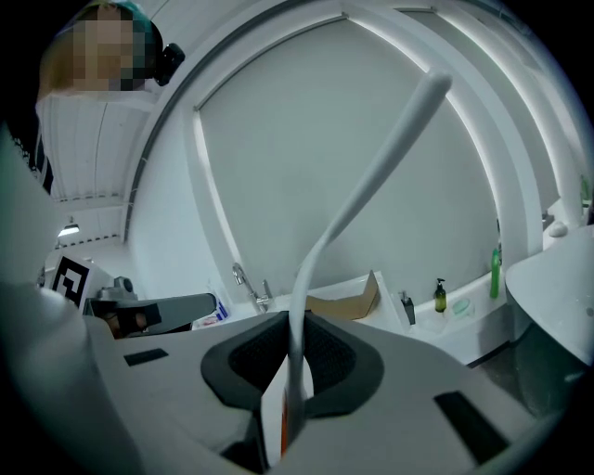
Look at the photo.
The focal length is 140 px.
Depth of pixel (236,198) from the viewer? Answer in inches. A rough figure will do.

About 32 inches.

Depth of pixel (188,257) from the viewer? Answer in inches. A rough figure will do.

About 32 inches.

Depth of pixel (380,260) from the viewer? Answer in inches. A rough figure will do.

About 24 inches.

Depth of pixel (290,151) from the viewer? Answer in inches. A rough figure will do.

About 26 inches.

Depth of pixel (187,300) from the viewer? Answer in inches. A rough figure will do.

About 5 inches.

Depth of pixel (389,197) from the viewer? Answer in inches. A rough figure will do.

About 22 inches.

